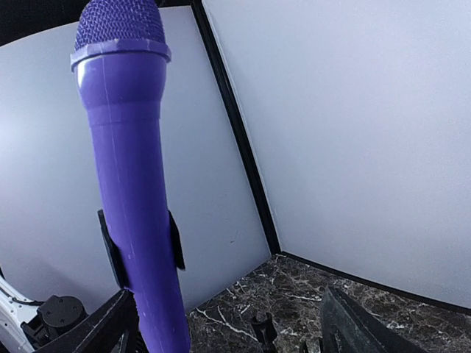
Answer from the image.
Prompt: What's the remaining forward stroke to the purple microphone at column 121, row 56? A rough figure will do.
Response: 3 centimetres.

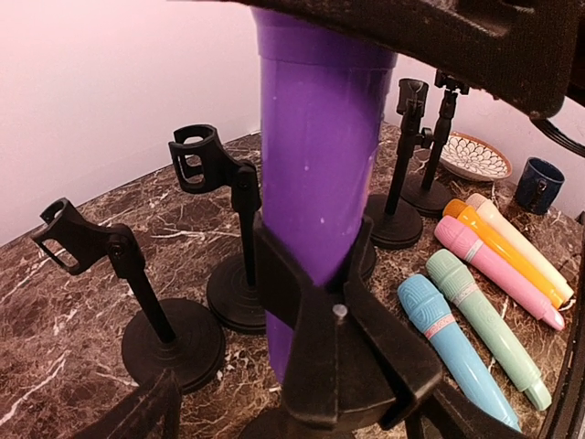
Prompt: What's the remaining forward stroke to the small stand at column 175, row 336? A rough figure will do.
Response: 15 centimetres.

